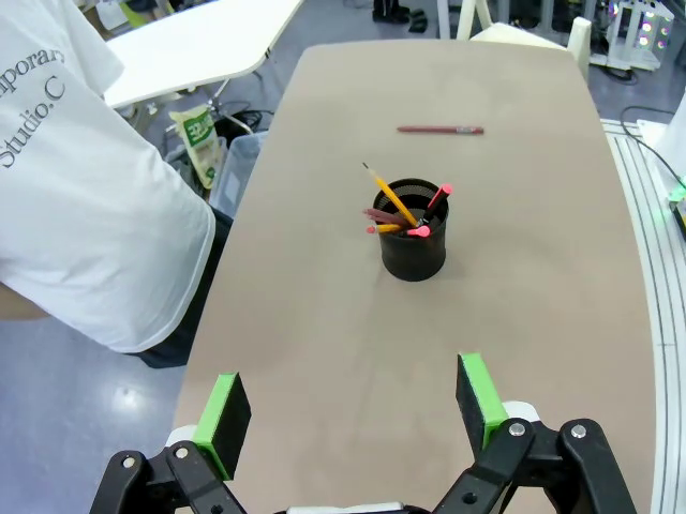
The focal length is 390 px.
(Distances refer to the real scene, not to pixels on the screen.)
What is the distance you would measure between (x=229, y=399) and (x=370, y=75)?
28.23 inches

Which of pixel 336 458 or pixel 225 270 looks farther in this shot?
pixel 225 270

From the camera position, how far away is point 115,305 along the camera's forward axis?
542 millimetres

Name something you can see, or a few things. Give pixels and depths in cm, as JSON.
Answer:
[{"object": "brown table", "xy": [321, 321], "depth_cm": 48.0}]

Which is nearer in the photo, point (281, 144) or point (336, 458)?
point (336, 458)

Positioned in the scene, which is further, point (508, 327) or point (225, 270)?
point (225, 270)

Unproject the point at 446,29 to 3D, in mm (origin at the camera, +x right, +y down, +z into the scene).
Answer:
(598, -1394, 1957)

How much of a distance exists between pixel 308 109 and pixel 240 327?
1.376 feet

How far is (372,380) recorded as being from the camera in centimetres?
43.2

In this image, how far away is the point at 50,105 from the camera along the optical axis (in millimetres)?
369

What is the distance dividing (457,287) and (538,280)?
0.106 meters

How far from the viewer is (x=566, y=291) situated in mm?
432

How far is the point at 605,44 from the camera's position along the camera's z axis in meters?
1.854

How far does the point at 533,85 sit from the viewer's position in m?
0.617

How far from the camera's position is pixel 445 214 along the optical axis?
16.03 inches

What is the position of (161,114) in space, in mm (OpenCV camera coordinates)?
(-1451, -1190, 2674)

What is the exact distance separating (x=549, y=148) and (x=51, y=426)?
235.3cm

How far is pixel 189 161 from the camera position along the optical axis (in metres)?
1.820
